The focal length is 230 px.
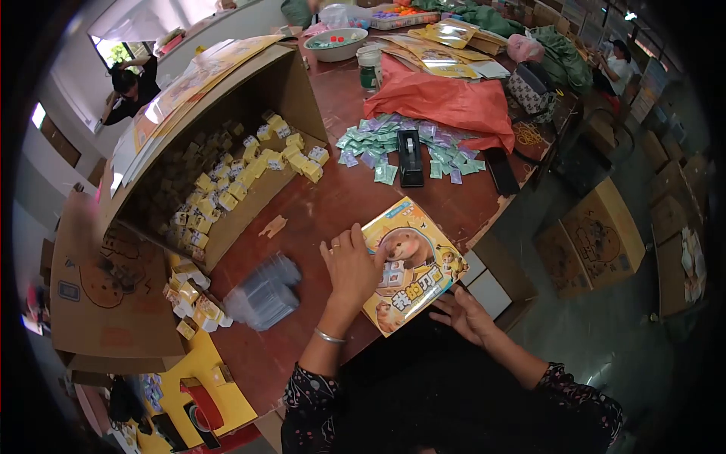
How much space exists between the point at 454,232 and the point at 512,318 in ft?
1.49

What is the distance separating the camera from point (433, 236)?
42.7 centimetres

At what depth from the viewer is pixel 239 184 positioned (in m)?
0.58

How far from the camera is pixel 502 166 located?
22.58 inches

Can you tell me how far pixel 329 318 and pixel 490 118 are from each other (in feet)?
2.01

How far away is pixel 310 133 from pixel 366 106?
0.19 metres

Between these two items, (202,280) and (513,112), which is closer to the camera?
(202,280)

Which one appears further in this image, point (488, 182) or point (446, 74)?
point (446, 74)

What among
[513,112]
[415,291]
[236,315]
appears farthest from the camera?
[513,112]

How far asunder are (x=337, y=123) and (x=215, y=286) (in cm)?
62.6

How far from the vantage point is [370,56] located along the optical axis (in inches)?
21.50

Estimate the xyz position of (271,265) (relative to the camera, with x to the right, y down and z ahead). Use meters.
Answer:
(-0.213, 0.078, 0.480)

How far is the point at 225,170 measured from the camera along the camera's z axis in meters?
0.61

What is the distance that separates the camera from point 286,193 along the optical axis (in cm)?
61.0

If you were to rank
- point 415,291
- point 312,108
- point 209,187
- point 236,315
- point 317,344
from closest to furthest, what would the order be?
point 317,344 < point 415,291 < point 236,315 < point 312,108 < point 209,187

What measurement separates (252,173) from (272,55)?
34.9 centimetres

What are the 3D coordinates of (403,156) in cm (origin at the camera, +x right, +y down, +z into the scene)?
(9.0, -18.4, 55.5)

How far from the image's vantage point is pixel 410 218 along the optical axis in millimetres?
446

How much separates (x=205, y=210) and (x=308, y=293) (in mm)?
390

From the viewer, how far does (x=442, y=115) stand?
559mm

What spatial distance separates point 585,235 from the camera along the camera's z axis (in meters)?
0.66

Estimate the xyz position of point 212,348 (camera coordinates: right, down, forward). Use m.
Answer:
(-0.412, 0.313, 0.454)

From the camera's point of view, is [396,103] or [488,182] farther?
[396,103]
